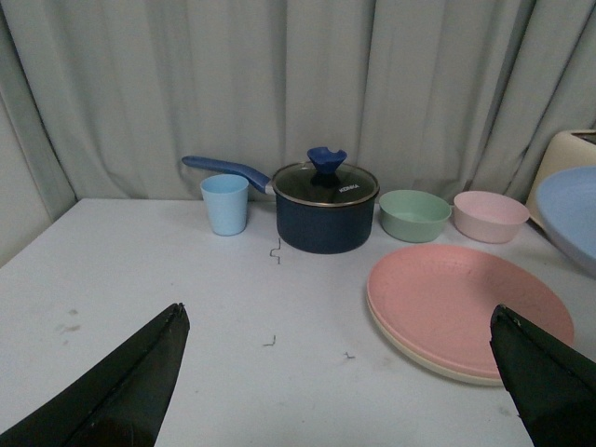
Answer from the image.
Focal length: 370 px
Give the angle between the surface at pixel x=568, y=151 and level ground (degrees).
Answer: 85
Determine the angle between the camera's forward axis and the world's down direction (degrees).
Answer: 60
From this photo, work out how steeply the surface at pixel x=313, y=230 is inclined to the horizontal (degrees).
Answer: 85
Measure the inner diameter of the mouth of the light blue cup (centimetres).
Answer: 6.8
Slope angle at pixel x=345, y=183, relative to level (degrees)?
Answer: 2
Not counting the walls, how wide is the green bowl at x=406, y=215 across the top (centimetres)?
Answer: 11.4
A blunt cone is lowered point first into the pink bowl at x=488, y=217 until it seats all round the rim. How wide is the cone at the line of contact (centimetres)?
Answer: 11.6
